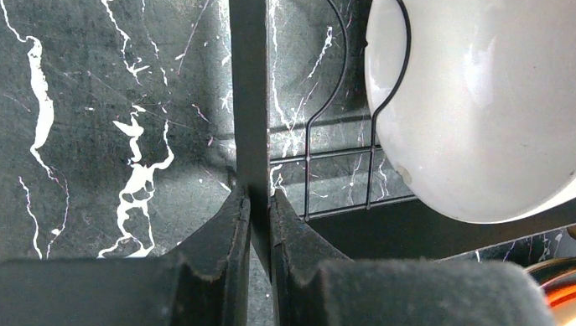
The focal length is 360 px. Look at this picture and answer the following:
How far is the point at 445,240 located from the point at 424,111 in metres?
0.061

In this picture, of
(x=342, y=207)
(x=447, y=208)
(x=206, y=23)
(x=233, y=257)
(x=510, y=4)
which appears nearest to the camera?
(x=233, y=257)

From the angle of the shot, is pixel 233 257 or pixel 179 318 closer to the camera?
pixel 179 318

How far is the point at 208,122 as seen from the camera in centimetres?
17.9

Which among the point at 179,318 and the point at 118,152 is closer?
the point at 179,318

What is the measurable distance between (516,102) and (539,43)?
0.72 inches

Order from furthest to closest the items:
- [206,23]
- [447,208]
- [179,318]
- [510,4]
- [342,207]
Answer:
[342,207] → [206,23] → [447,208] → [510,4] → [179,318]

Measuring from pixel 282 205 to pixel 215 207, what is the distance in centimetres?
8.8

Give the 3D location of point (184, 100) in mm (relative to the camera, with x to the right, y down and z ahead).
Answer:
(-50, -30, 171)

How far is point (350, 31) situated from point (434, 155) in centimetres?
8.1

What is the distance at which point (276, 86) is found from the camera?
18.4 centimetres

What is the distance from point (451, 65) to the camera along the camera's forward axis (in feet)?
0.458

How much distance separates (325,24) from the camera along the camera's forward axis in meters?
0.181

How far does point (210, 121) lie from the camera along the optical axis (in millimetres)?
179

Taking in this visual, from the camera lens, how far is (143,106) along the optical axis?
0.542ft

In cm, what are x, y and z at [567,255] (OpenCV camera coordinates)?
(23.5, 7.7, 31.9)

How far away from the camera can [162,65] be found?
16.2 centimetres

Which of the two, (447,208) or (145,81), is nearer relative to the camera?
(447,208)

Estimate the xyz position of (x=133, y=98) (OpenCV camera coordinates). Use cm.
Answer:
(-7.1, -3.0, 16.3)

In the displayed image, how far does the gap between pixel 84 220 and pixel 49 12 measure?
0.097 meters

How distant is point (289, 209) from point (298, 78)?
92mm

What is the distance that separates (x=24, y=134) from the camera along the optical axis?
0.152 m

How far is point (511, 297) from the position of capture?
0.033 m
